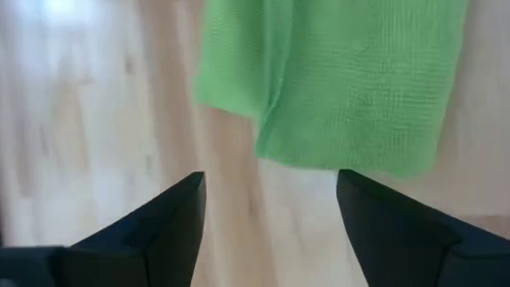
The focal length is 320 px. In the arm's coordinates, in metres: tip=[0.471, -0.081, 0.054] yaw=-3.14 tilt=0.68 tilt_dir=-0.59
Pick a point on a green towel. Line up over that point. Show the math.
Green towel: pixel (333, 33)
Where the gripper would land: (320, 170)
Offset right in the picture ≈ 0.008 m
Offset up in the picture ≈ 0.065 m
Picture right, in the arm's axes = (cos(yaw), sin(yaw)) = (cos(-3.14), sin(-3.14)) = (-1.000, -0.002)
Picture up, in the arm's axes = (-sin(yaw), cos(yaw)) = (0.002, -1.000)
Move = offset right × picture right + offset up × picture up = 0.008 × (-1.000, -0.002) + 0.065 × (0.002, -1.000) = (-0.008, -0.065) m
Goal = tip + move = (0.471, -0.081) + (-0.008, -0.065) = (0.463, -0.146) m
Length of the move = √((-0.008)² + (-0.065)²) = 0.065 m
Already lined up (within 0.02 m)? 0.065 ≥ 0.02, so no
